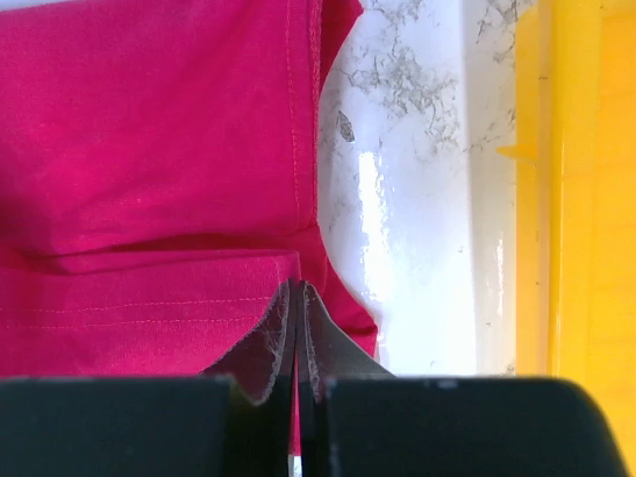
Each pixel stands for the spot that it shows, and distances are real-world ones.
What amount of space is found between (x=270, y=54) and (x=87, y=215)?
0.326 feet

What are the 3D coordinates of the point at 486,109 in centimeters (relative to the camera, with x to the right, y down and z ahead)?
(6.7, -5.1, 18.0)

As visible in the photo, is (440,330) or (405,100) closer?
(405,100)

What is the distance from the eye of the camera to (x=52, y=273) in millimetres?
186

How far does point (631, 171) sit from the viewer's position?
0.612ft

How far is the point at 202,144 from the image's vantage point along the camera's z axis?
0.544 ft

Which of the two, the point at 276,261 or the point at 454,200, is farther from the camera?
the point at 454,200

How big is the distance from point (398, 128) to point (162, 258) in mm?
108

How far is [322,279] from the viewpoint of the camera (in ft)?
0.620

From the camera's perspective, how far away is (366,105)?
0.179 m

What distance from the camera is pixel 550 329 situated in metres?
0.142

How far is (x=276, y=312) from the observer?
0.117m

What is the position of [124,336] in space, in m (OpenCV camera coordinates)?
(-0.075, 0.038, 0.173)

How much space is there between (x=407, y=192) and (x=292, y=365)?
12.2 cm

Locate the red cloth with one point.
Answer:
[107,102]

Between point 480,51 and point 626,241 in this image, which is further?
point 626,241

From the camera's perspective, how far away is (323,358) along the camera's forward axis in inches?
3.43

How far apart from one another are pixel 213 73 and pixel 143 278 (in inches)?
3.25
